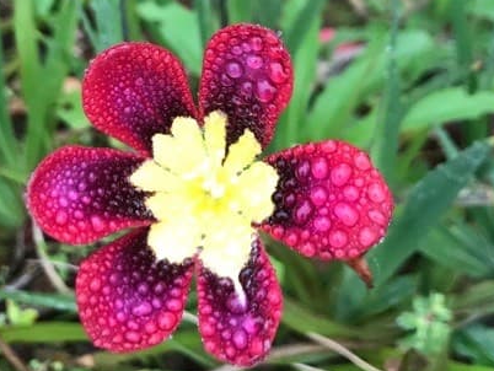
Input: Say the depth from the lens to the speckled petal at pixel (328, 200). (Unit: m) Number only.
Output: 0.203
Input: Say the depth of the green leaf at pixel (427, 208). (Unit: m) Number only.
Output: 0.256
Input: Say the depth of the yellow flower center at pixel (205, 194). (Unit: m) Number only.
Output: 0.216
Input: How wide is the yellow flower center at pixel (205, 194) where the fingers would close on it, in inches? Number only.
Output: 0.9
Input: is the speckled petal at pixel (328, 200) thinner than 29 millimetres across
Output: yep
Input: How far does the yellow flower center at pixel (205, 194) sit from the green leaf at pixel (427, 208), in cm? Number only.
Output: 5.7
